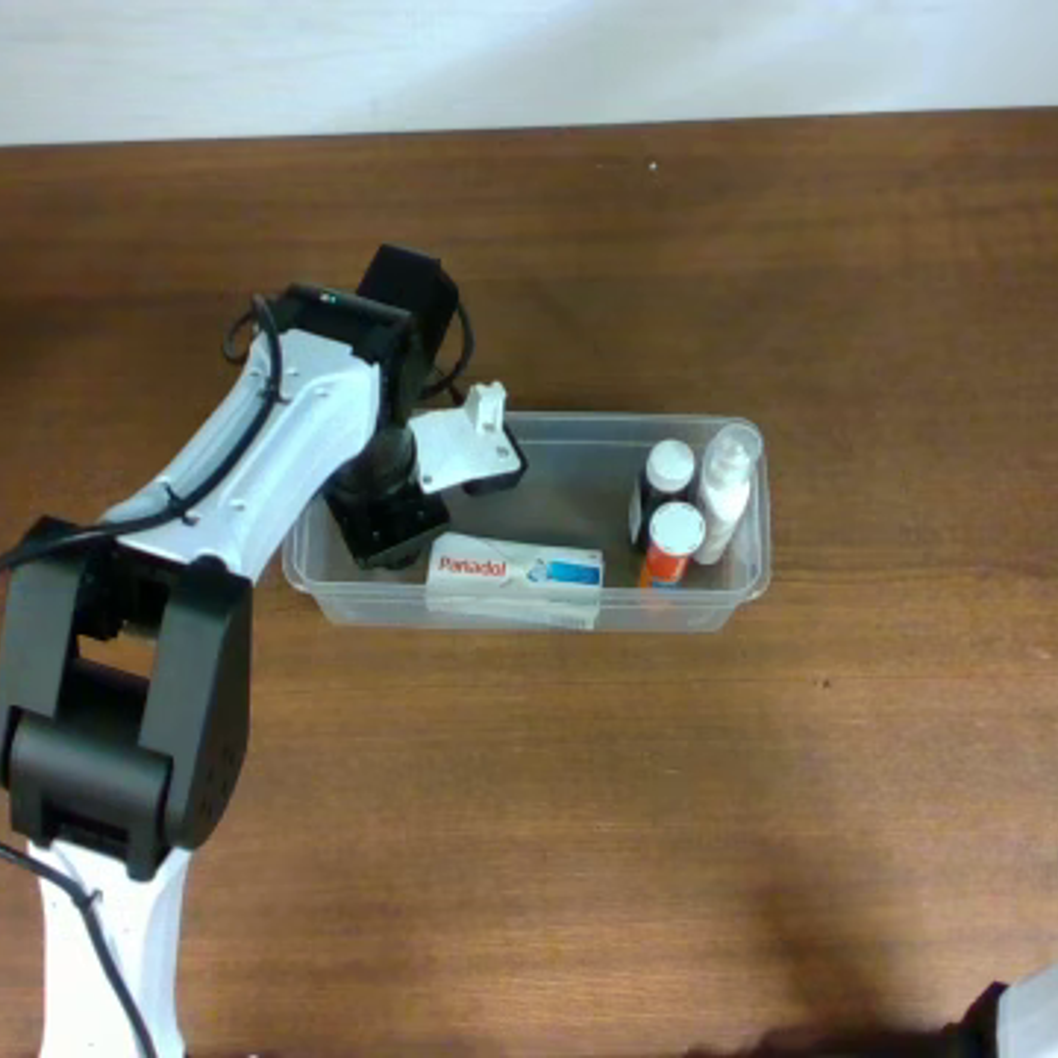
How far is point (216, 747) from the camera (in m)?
0.540
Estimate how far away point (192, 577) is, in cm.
52.3
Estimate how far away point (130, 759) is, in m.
0.534
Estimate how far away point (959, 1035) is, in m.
0.710
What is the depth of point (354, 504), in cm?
82.4
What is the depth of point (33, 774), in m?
0.541
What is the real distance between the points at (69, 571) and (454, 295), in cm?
35.4
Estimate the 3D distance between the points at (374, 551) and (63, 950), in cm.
31.5
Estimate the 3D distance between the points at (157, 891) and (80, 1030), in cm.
10.6
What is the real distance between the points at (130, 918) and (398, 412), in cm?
28.7
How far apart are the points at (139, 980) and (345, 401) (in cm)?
28.4
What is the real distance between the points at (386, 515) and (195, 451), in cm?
26.0
